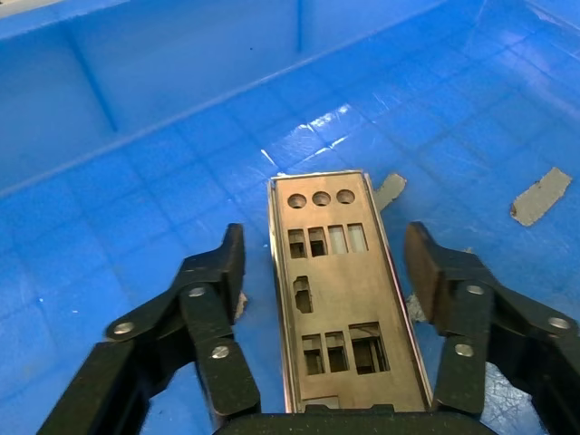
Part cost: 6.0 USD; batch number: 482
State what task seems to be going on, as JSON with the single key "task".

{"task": "picking up or placing a metal part in a blue bin"}

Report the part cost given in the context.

The part cost is 6.0 USD.

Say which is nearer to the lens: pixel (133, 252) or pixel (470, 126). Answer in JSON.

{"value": "pixel (133, 252)"}

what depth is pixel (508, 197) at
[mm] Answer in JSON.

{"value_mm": 219}

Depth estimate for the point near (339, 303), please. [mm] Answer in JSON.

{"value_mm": 159}

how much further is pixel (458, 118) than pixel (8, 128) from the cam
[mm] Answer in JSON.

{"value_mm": 53}

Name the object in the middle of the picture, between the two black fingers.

A metal plate with cut-out holes

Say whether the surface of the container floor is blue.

Yes, it is blue.

